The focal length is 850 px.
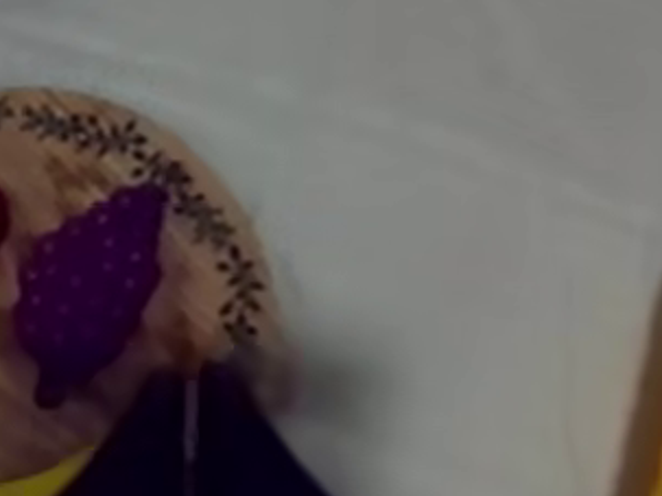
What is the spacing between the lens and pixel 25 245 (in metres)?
0.447

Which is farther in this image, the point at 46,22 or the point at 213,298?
the point at 46,22

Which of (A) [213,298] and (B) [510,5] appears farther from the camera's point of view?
(B) [510,5]

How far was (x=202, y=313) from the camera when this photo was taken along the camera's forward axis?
43.8 cm

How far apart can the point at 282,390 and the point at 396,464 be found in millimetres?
71

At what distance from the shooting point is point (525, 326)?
0.464 metres

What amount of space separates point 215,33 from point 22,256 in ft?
0.581

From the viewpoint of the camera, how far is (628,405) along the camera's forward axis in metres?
0.455

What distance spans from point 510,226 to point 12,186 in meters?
0.284

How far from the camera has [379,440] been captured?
43.5 cm

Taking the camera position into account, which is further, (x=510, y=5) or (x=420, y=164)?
(x=510, y=5)

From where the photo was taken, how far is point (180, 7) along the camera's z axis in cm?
50.5

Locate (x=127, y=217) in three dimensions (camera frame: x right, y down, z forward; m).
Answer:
(-0.102, -0.015, 0.420)

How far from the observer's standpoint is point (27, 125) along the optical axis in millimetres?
462

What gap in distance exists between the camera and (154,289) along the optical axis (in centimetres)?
42.7

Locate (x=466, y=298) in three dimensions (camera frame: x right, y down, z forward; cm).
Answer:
(7.5, 2.8, 46.5)

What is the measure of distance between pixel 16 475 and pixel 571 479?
0.294 m

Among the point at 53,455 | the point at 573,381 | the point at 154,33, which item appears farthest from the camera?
the point at 154,33

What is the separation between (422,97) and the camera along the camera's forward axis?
19.79 inches

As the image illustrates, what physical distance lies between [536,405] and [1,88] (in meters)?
0.356

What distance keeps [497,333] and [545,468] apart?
0.261 ft

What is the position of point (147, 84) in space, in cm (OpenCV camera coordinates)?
(-10.7, -9.7, 48.6)

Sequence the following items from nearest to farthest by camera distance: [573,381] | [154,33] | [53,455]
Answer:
[53,455] < [573,381] < [154,33]
